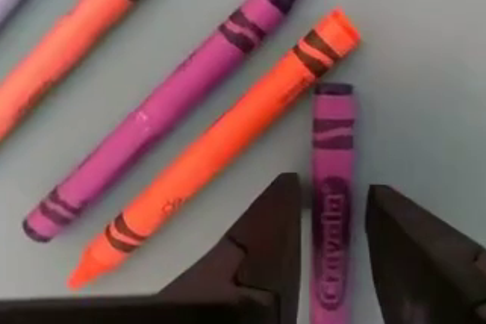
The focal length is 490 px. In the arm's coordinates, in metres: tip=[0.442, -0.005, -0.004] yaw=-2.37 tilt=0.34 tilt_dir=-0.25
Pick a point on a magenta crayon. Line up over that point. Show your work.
Magenta crayon: pixel (332, 173)
Where the gripper would land: (352, 205)
Offset right in the picture ≈ -0.004 m
Offset up in the picture ≈ 0.009 m
Picture right, in the arm's axes = (cos(yaw), sin(yaw)) = (cos(-2.37), sin(-2.37)) = (-0.717, -0.697)
Picture up, in the arm's axes = (-sin(yaw), cos(yaw)) = (0.697, -0.717)
Move = offset right * picture right + offset up * picture up = -0.004 * (-0.717, -0.697) + 0.009 * (0.697, -0.717) = (0.009, -0.004) m
Target = tip + move = (0.442, -0.005) + (0.009, -0.004) = (0.451, -0.009) m
Length of the move = sqrt(0.009^2 + (-0.004)^2) = 0.010 m
Lined up before moving (within 0.02 m)? 0.010 < 0.02, so yes
